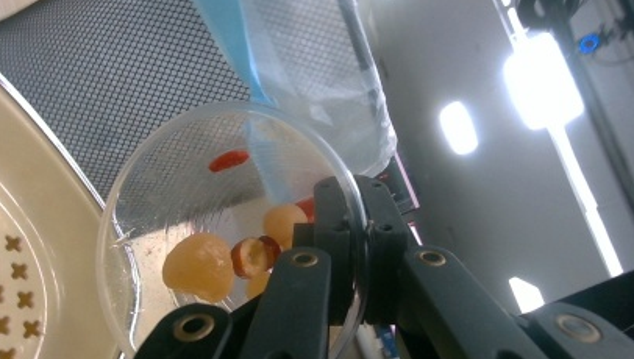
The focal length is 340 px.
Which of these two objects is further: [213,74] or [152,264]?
[213,74]

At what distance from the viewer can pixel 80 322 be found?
137 millimetres

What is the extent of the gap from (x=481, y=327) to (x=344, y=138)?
0.160m

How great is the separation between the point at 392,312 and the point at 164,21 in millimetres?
191

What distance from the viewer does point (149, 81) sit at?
0.194m

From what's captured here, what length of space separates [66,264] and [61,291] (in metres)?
0.011

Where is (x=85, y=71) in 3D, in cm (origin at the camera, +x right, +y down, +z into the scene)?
(-13.4, -6.3, 19.3)

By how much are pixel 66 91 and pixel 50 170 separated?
89mm

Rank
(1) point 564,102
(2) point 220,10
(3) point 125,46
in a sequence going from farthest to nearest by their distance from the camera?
(1) point 564,102 → (3) point 125,46 → (2) point 220,10

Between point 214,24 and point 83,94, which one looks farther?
point 83,94

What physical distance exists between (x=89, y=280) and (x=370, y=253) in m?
0.128

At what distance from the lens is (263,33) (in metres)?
0.166

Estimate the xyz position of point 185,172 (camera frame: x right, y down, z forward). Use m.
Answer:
(-0.052, -0.003, 0.133)

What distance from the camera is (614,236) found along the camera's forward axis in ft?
7.389

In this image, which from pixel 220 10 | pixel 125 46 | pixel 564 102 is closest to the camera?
pixel 220 10

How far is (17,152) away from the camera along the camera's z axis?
0.414ft

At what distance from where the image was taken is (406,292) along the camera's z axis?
69mm

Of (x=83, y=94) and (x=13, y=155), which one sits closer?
(x=13, y=155)

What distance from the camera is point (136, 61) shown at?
0.191 m

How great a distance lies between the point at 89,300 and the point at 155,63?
0.419 ft

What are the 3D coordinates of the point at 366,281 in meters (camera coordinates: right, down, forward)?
(0.011, 0.023, 0.078)

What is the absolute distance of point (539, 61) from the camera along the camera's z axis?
209.5 centimetres

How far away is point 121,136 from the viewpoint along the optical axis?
0.204 metres
